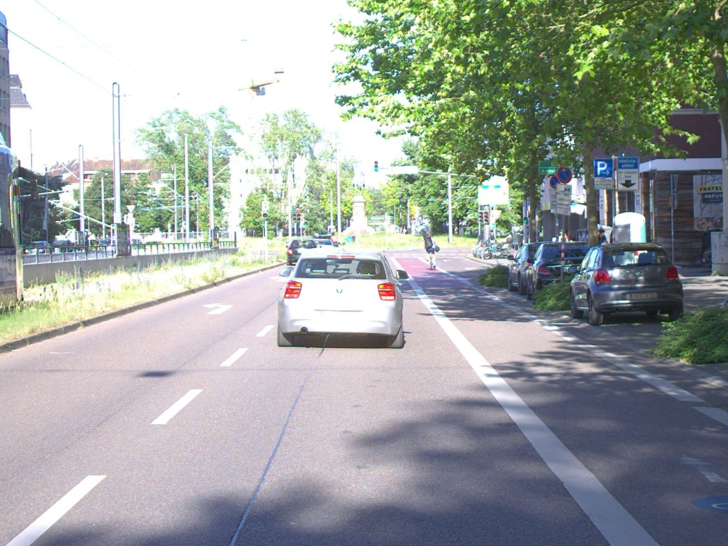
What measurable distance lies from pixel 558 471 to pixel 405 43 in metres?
25.2

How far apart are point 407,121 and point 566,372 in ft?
44.2

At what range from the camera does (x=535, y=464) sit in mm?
11565

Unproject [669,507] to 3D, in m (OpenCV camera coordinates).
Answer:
(1.85, 1.41, 9.67)

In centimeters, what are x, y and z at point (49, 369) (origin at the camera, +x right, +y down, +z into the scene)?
(-374, 114, 1904)

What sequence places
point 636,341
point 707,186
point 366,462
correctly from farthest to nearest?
point 707,186
point 636,341
point 366,462

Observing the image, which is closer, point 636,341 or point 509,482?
point 509,482

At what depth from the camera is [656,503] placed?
9.83 m

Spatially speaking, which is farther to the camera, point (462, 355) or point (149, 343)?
point (149, 343)

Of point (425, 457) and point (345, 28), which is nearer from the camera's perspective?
point (425, 457)

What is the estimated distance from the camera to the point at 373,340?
21543mm

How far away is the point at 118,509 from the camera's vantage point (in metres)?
9.53

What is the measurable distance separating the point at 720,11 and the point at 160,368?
829 centimetres

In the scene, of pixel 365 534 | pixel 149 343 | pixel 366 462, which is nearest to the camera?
pixel 365 534

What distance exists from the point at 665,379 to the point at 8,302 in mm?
11259

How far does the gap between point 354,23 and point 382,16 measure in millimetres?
3170

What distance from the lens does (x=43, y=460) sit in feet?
37.9

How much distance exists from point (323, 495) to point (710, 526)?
7.85ft

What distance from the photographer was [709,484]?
34.7 ft

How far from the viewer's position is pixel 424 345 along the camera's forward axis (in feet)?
81.4

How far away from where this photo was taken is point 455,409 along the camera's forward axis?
1534 centimetres

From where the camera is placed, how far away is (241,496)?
1001 centimetres

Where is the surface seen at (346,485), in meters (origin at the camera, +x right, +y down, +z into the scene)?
(-0.11, 1.39, 10.52)
